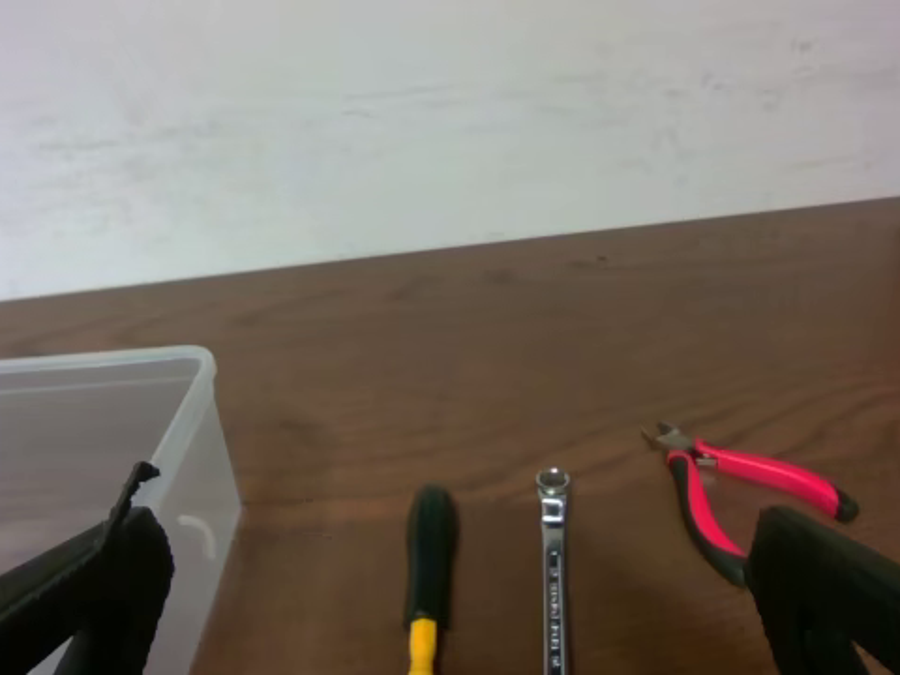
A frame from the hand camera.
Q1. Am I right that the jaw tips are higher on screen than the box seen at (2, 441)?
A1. No

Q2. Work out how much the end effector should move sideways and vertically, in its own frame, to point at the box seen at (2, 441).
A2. Left 0.228 m, down 0.103 m

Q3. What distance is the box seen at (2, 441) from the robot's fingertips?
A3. Approx. 0.308 m

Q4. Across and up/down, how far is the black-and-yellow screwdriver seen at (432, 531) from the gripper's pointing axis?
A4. Left 0.012 m, down 0.143 m

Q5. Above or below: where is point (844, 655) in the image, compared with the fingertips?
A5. Below

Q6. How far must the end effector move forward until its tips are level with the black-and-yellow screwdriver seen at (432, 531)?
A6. Approx. 0.162 m

